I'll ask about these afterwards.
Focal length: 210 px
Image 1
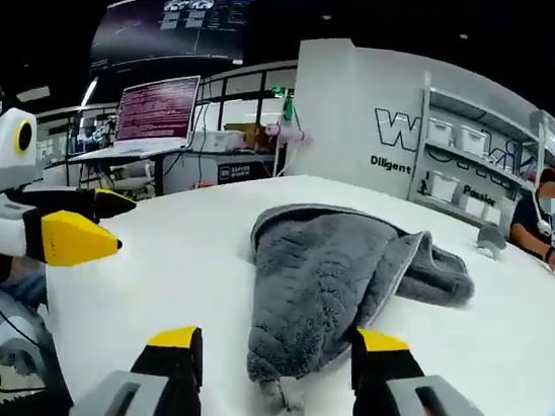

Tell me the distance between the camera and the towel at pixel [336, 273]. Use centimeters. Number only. 15.4
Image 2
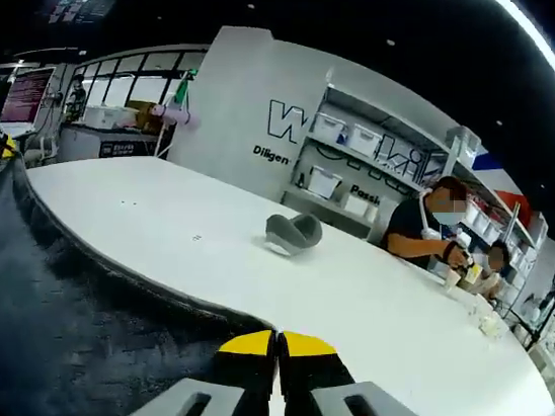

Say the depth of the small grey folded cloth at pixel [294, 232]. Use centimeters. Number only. 47.9
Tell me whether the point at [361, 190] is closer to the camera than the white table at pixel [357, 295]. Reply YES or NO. NO
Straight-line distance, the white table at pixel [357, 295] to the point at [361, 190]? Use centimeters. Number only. 226.1
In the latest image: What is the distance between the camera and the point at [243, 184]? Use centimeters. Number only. 271.6
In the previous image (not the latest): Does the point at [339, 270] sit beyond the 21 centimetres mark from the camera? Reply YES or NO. NO
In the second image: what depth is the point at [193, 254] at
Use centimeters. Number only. 35.8
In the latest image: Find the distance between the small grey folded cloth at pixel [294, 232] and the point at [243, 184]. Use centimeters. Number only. 231.4
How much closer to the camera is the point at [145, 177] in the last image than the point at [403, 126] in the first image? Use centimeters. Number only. 149.6
